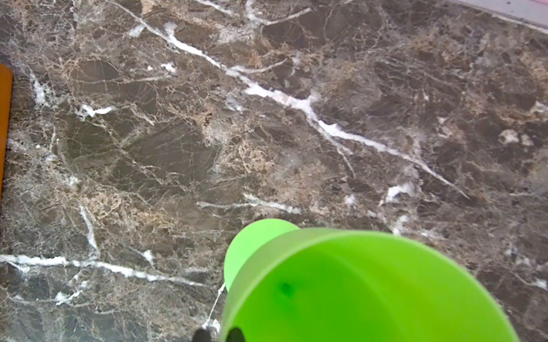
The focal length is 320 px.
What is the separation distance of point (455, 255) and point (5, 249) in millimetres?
352

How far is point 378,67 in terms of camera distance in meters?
0.291

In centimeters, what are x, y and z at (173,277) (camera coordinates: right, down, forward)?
(-7.8, 7.6, 23.7)

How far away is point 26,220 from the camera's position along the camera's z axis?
21.8cm

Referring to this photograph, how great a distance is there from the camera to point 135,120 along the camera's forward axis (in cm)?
24.4

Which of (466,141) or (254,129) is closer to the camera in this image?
(254,129)

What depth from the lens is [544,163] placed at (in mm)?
310

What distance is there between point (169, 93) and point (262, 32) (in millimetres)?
94

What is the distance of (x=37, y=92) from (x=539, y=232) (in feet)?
1.380

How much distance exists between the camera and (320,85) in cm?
27.9

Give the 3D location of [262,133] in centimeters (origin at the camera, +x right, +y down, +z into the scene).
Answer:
(-1.1, -2.9, 26.4)

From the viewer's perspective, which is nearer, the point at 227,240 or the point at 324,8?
the point at 227,240

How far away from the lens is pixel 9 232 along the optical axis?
215 millimetres

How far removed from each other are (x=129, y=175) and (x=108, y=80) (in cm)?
7.7

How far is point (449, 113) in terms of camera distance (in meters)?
0.298

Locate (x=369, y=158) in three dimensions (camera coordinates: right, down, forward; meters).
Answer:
(0.074, -0.010, 0.279)

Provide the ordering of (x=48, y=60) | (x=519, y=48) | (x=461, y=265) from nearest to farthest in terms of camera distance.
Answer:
(x=48, y=60) < (x=461, y=265) < (x=519, y=48)

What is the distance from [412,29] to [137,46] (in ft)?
0.780

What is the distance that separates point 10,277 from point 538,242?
416 millimetres

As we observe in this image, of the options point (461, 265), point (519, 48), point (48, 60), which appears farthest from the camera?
point (519, 48)

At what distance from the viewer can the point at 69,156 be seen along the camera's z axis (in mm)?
230

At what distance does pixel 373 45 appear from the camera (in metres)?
0.293

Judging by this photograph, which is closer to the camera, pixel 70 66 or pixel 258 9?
pixel 70 66
